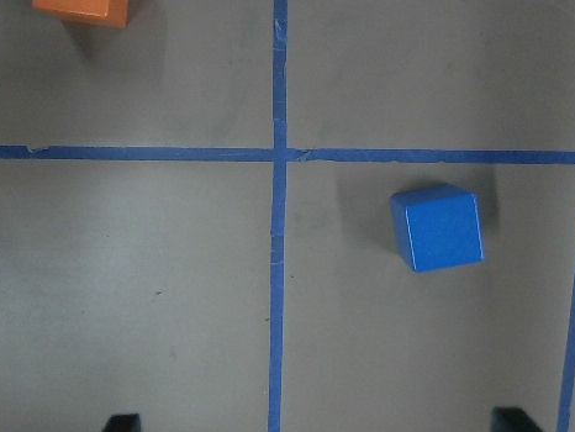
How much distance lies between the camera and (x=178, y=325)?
45.7 centimetres

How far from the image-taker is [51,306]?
452 mm

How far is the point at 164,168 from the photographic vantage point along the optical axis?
0.436 metres

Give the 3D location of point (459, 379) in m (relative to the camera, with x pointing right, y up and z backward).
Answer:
(0.140, -0.133, -0.471)

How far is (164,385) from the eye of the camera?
0.466 m

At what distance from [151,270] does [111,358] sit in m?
0.081

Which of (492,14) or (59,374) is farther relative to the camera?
(59,374)

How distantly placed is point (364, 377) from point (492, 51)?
0.271m

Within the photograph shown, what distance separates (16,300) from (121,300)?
0.084 m

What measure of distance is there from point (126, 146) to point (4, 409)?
24.2 centimetres

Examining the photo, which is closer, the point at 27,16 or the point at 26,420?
the point at 27,16

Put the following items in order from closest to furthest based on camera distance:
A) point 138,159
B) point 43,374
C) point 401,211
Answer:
1. point 401,211
2. point 138,159
3. point 43,374

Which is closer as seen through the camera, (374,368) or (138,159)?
(138,159)

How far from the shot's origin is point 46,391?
1.523 ft

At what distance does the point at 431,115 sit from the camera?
43.5cm

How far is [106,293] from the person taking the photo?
0.451 metres

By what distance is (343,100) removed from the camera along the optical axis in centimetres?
43.1

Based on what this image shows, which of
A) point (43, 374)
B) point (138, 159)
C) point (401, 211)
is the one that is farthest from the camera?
point (43, 374)

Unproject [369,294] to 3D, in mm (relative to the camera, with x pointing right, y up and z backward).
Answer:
(65, -62, -457)

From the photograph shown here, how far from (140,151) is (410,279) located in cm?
23.2

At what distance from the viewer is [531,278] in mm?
458

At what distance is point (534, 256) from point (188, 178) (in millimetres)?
277

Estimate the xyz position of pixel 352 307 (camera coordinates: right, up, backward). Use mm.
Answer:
(51, -73, -459)
